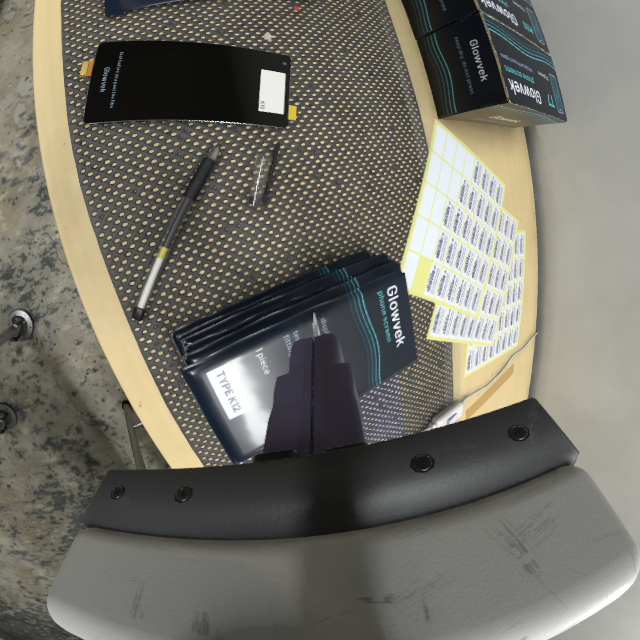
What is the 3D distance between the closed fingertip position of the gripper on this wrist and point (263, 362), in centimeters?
6.5

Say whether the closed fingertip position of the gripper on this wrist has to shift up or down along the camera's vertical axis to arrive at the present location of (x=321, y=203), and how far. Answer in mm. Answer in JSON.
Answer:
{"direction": "up", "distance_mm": 113}

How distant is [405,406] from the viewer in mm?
367

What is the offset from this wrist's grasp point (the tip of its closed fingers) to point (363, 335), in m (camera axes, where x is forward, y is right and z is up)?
(0.088, 0.034, 0.005)

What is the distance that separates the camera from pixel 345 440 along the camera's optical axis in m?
0.081

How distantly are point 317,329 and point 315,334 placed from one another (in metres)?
0.017

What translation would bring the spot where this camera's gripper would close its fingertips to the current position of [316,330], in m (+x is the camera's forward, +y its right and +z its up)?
(0.015, -0.001, 0.011)

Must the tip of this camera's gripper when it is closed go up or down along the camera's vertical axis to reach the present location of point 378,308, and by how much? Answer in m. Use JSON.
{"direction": "up", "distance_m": 0.025}

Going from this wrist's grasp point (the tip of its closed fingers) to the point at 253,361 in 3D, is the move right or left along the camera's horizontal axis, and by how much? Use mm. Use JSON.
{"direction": "left", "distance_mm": 42}

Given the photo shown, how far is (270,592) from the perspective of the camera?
3.5 centimetres

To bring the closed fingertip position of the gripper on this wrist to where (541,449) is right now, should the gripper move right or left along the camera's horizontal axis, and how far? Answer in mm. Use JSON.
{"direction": "right", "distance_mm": 42}

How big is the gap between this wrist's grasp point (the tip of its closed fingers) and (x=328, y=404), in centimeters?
5.5

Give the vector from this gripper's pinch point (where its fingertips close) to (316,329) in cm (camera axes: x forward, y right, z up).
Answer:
(1.6, -0.1, 1.1)

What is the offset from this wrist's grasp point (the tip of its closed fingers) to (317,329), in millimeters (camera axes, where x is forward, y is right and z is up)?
(21, -1, 11)

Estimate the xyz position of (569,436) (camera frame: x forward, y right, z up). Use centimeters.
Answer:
(51.7, 54.6, -25.5)

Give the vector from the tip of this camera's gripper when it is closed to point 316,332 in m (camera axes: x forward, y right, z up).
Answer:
(0.013, -0.001, 0.010)

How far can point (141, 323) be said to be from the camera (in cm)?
20.8

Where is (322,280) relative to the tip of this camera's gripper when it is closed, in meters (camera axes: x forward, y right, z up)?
(0.093, 0.003, 0.047)
